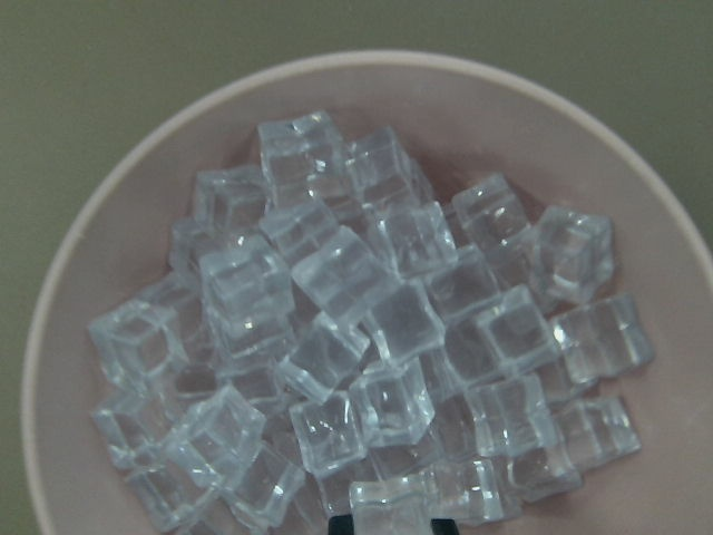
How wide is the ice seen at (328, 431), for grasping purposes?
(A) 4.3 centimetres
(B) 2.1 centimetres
B
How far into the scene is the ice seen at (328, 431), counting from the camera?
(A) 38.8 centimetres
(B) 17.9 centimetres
B
